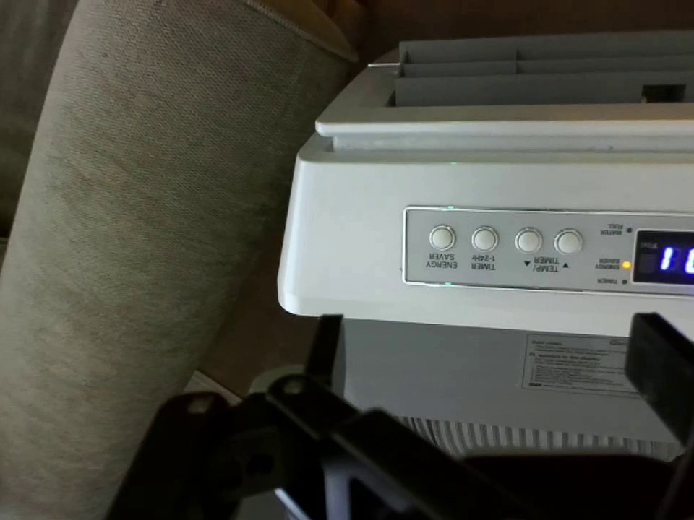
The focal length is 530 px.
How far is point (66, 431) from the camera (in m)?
0.657
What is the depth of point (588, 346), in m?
0.348
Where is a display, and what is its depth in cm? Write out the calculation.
Pixel: (671, 251)
Opposite edges: (672, 284), (674, 231)
Apparent size = sqrt((674 - 672)^2 + (284 - 231)^2) = 53 px
Physical size ≈ 3.0 cm
Distance from the camera = focal length * physical size / apparent size = 530 * 3.0 / 53 = 30.0 cm
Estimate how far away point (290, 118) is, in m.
0.476
